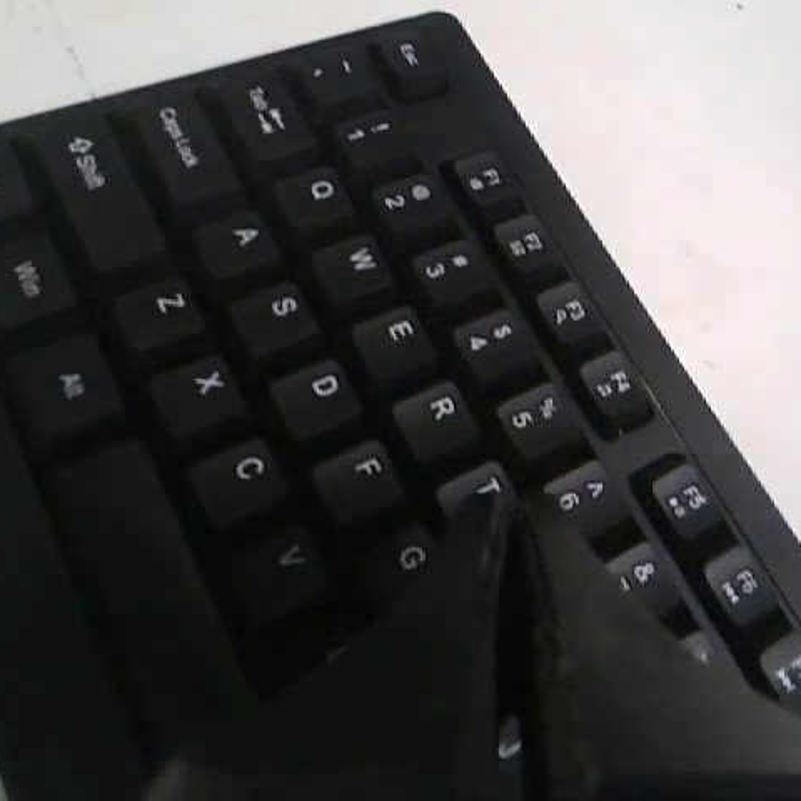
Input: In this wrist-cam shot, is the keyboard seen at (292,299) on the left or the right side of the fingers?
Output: Left
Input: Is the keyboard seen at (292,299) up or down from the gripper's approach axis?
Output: Up
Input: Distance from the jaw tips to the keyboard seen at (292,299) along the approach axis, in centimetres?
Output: 5.9 centimetres
